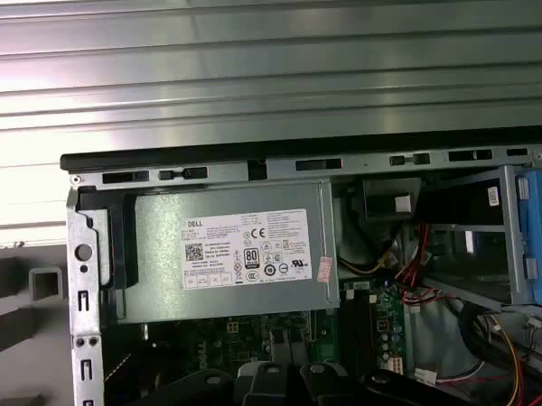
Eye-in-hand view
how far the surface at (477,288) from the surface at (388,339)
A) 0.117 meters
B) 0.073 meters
A
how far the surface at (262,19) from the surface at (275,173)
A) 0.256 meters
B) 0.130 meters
A
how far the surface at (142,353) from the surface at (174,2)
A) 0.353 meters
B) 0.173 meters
A
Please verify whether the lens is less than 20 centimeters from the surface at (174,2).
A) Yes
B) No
B
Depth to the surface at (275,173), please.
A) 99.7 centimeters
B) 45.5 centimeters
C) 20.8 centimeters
C
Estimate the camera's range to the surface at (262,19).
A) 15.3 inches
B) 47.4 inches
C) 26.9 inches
A
